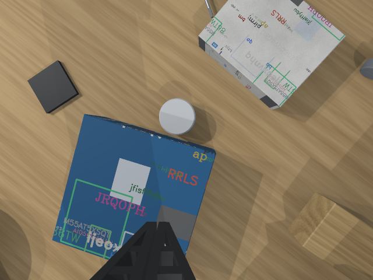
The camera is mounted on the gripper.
sideways move to the tile at (53, 87): 14 centimetres left
TCP advance needed to reach the tile at (53, 87): 16 centimetres
gripper-frame offset to the cylinder: 1 centimetre right / 5 centimetres up / 13 centimetres forward
